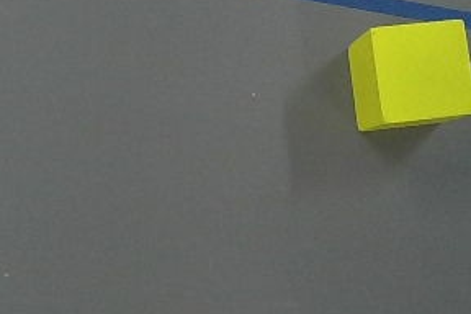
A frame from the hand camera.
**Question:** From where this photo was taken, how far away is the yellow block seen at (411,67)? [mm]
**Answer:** That's 378 mm.

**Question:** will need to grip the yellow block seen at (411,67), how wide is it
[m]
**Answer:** Just about 0.063 m.

